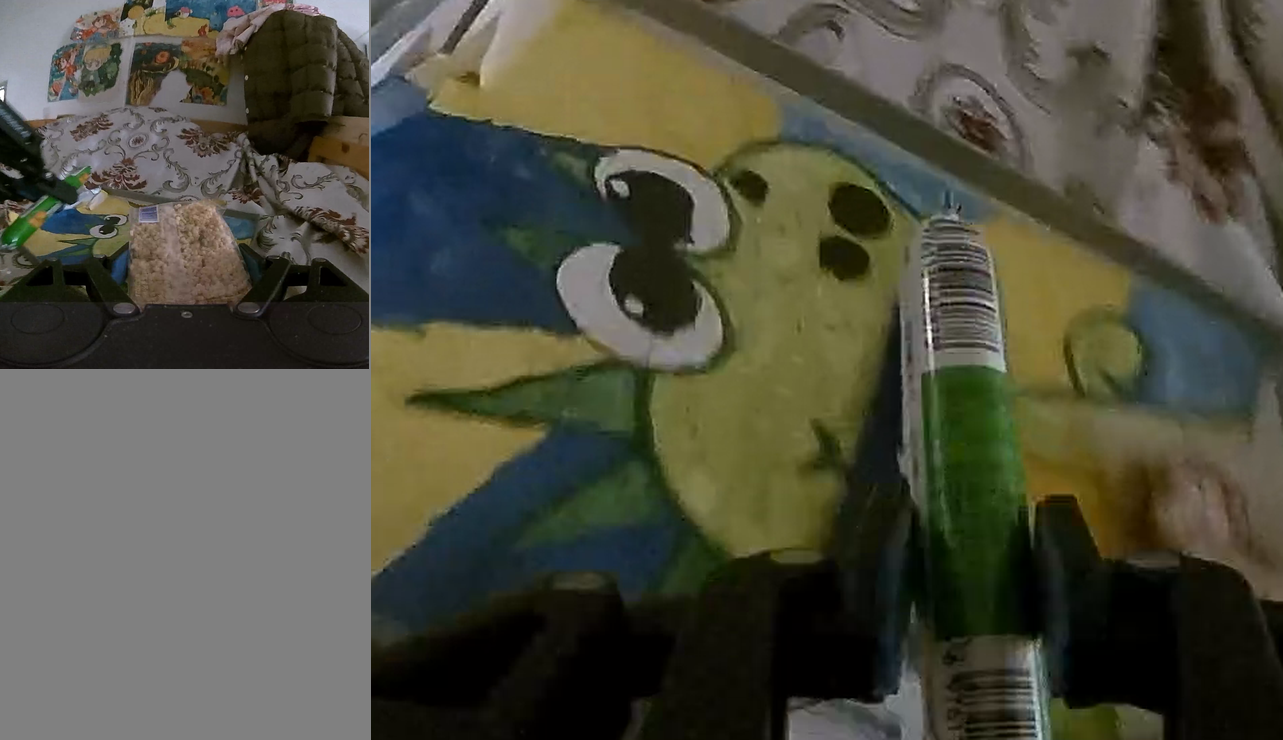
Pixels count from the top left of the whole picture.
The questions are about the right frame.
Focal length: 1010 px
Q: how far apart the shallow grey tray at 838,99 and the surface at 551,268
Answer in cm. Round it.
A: 13 cm
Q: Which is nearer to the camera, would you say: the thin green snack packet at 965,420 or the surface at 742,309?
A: the thin green snack packet at 965,420
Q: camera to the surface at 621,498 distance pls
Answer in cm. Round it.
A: 26 cm
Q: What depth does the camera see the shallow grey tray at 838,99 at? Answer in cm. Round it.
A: 37 cm
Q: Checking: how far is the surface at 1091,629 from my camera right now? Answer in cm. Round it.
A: 10 cm
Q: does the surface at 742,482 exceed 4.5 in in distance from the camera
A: yes
